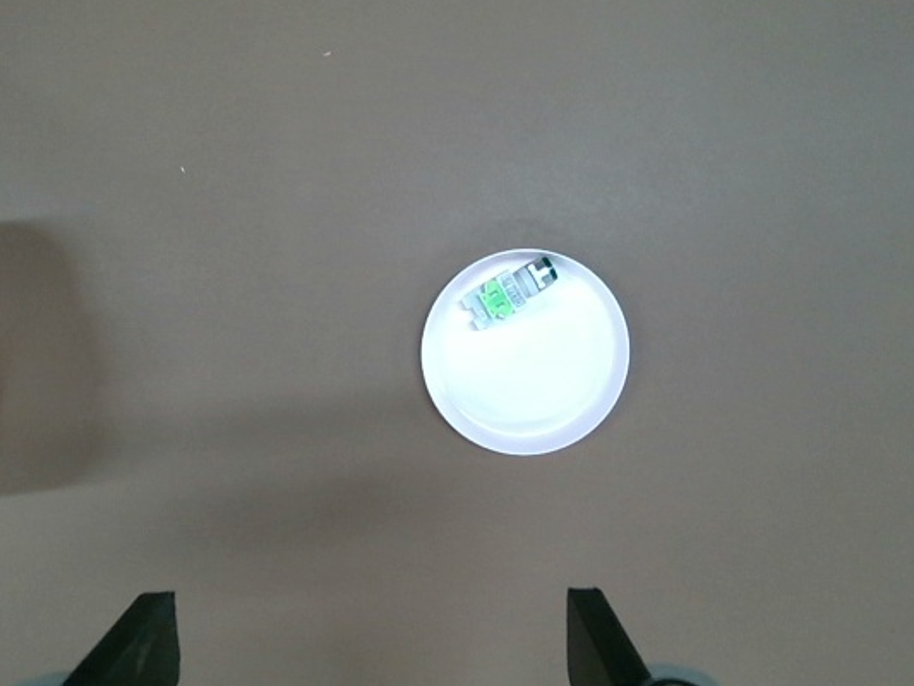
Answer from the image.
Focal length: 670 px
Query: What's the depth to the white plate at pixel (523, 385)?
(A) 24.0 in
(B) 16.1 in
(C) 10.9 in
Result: A
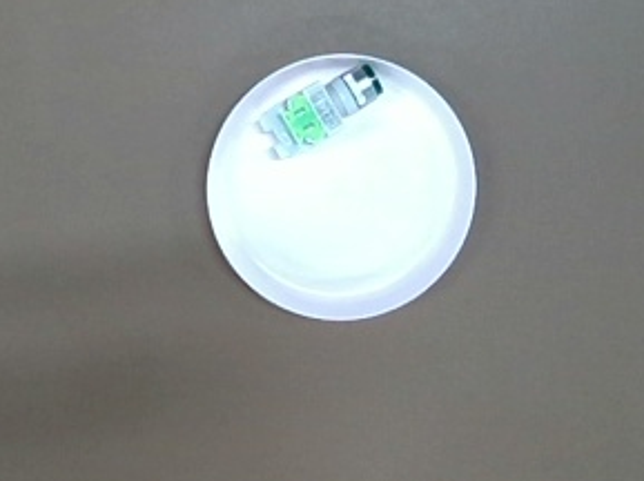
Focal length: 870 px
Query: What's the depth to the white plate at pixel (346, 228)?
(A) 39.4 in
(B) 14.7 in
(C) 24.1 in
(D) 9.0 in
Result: C
